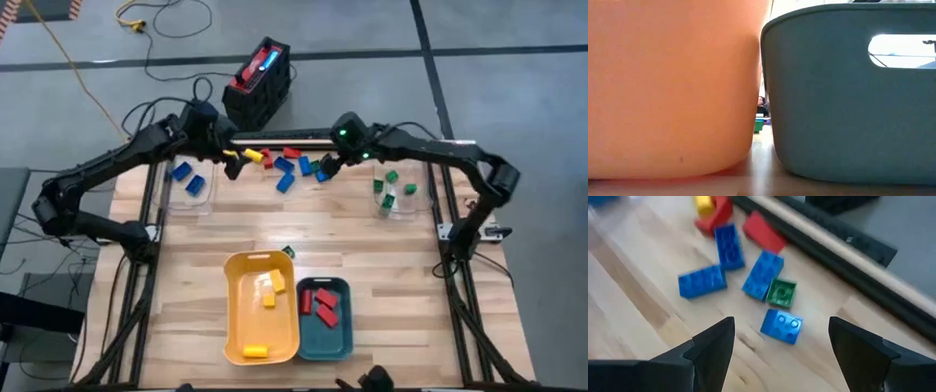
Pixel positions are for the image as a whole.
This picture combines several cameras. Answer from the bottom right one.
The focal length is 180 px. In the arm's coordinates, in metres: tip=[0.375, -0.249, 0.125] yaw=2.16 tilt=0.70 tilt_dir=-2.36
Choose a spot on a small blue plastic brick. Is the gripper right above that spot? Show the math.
Small blue plastic brick: pixel (781, 325)
Spot straight below the gripper: (788, 338)
Offset right in the image ≈ -0.007 m
Offset up in the image ≈ 0.015 m
Image right, in the arm's axes = (cos(yaw), sin(yaw)) = (cos(2.16), sin(2.16)) = (-0.556, 0.831)
Image up, in the arm's axes = (-sin(yaw), cos(yaw)) = (-0.831, -0.556)
Move = offset right × image right + offset up × image up = -0.007 × (-0.556, 0.831) + 0.015 × (-0.831, -0.556) = (-0.009, -0.014) m
Goal = tip + move = (0.375, -0.249) + (-0.009, -0.014) = (0.366, -0.263) m
Distance to move = √((-0.009)² + (-0.014)²) = 0.017 m
Lined up (within 0.02 m)? 0.017 < 0.02, so yes
